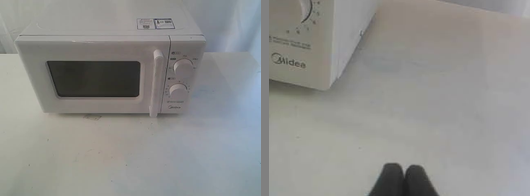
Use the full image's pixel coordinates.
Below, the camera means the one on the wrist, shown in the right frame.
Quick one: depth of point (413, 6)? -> 67.7 cm.
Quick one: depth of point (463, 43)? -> 58.0 cm.
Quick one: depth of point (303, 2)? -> 32.1 cm.
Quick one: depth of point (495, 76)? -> 50.7 cm.
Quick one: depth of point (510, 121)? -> 42.6 cm.
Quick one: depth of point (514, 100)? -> 46.6 cm.
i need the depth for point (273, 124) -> Point (273, 124) sits about 36.2 cm away.
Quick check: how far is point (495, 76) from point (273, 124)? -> 30.6 cm
